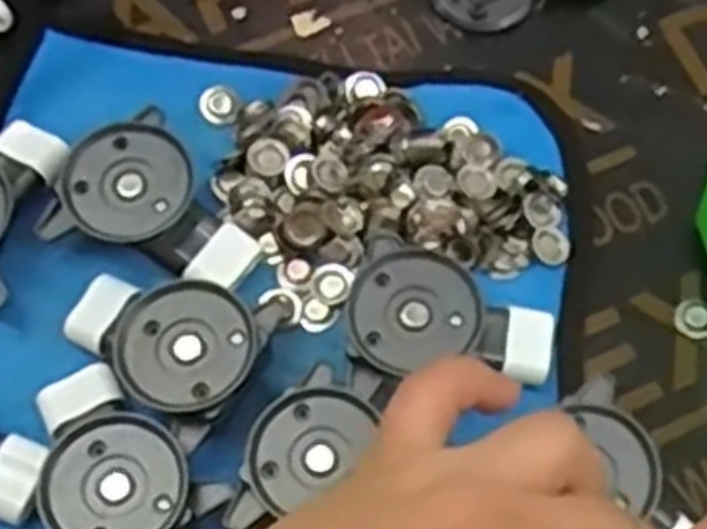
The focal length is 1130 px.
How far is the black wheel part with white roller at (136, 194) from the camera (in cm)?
37.7
